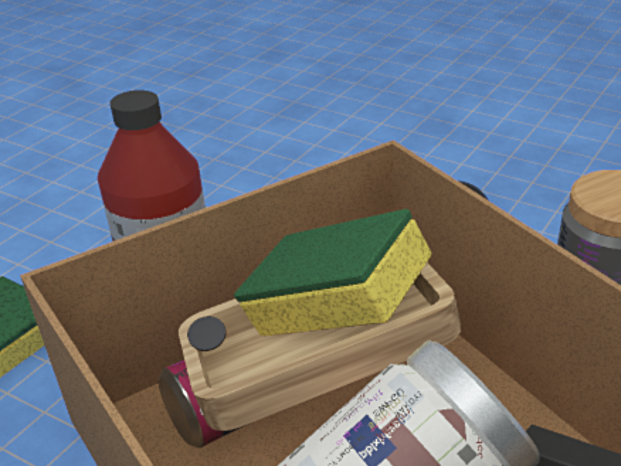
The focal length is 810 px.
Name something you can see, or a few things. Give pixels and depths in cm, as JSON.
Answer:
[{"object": "coin", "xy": [206, 333], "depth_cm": 46.0}]

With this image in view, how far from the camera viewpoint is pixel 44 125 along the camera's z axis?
2.873 ft

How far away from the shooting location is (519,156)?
0.783m

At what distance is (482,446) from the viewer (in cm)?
29.8

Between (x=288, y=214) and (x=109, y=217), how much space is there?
11.9cm

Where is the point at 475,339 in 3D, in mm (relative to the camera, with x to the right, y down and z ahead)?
(115, 74, 557)

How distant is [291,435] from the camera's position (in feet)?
1.653

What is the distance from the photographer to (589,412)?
47.7 cm

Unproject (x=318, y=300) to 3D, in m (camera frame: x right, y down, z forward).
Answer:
(0.004, 0.037, 0.439)

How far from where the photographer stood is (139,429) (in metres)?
0.515

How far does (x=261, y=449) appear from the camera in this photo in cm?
49.6

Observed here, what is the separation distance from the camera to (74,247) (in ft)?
2.266
